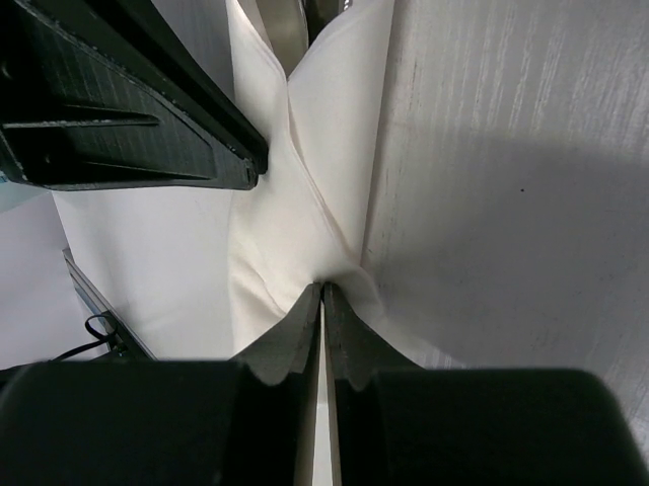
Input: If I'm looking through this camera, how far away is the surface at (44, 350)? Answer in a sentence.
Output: That's 699 mm.
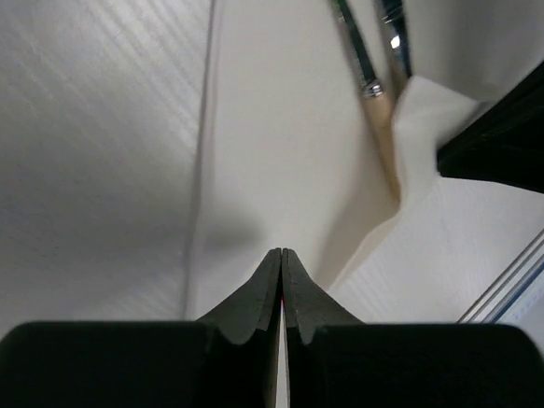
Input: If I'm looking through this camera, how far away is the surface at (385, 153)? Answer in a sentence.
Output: That's 176 mm.
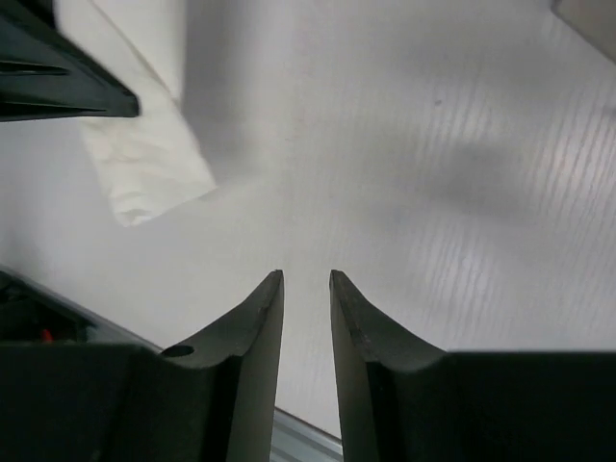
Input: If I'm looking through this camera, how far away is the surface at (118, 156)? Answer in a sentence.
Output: That's 217 mm.
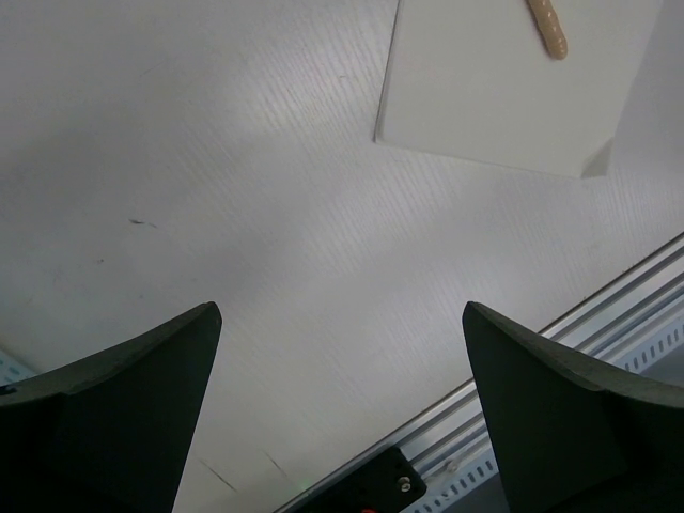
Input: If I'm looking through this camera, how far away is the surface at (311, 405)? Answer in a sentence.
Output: That's 338 mm.
